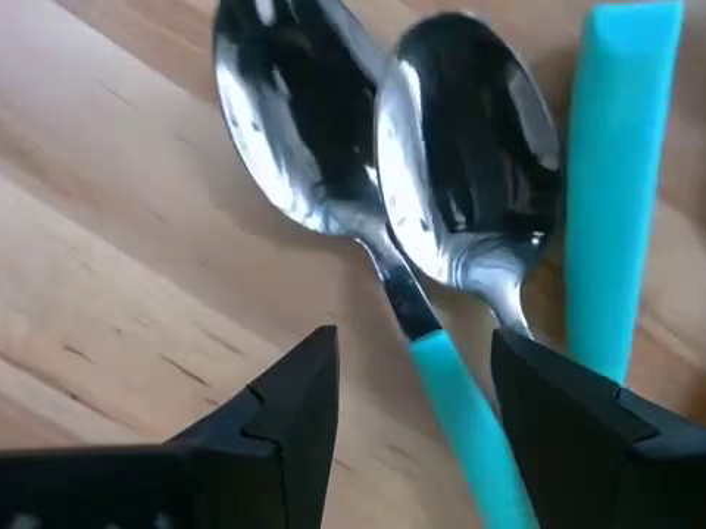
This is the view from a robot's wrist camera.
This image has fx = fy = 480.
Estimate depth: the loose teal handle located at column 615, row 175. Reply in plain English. Roughly 9.2 cm from the viewpoint.
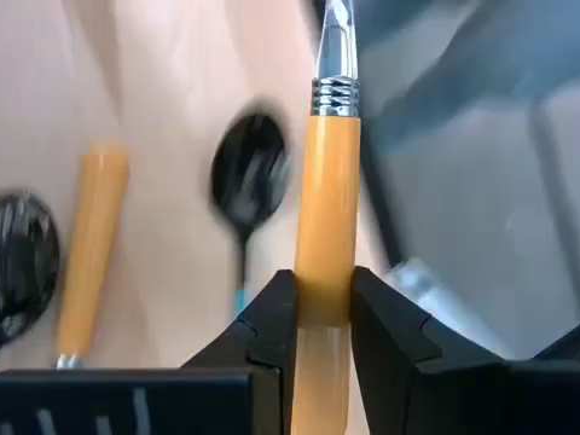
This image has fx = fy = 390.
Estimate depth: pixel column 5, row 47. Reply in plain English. Roughly 17.2 cm from the viewpoint.
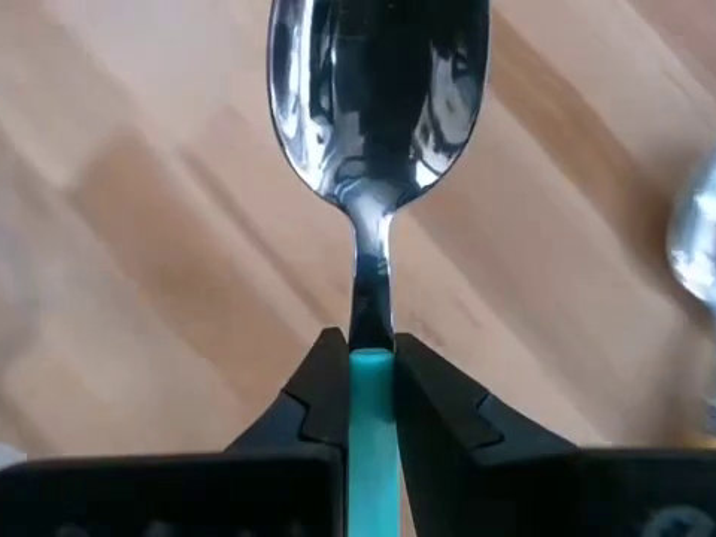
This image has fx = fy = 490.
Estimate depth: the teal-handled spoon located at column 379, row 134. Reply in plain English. Roughly 10.1 cm from the viewpoint.
